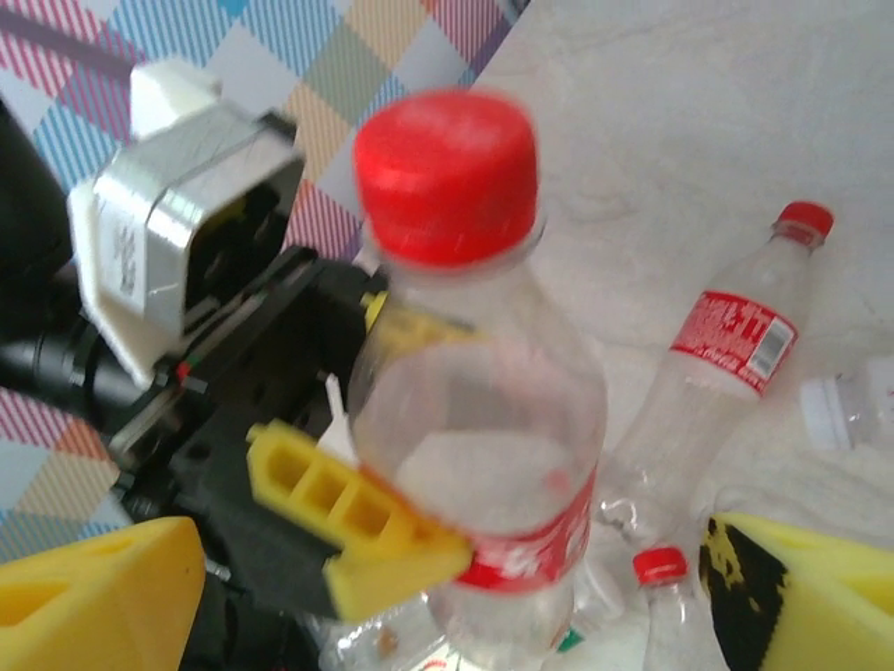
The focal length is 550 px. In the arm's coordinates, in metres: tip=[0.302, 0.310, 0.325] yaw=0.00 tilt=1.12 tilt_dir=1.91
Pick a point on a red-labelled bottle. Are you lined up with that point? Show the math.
Red-labelled bottle: pixel (713, 357)
Where the gripper would land if lowered straight down: (755, 636)
Gap right in the picture: about 0.026 m (measured parallel to the ground, though from here the point appears left of the landing spot)
Gap up in the picture: about 0.142 m
Picture right, in the arm's axes = (cos(yaw), sin(yaw)) = (cos(0.00), sin(0.00)) = (1.000, 0.000)
Picture up, in the arm's axes = (-sin(yaw), cos(yaw)) = (0.000, 1.000)
Move = gap right * picture right + gap up * picture up = 0.026 * (1.000, 0.000) + 0.142 * (0.000, 1.000) = (0.026, 0.142) m
Target = tip + move = (0.302, 0.310) + (0.026, 0.142) = (0.328, 0.452) m
Distance to move = sqrt(0.026^2 + 0.142^2) = 0.144 m
Lined up (within 0.02 m)? 0.144 >= 0.02, so no
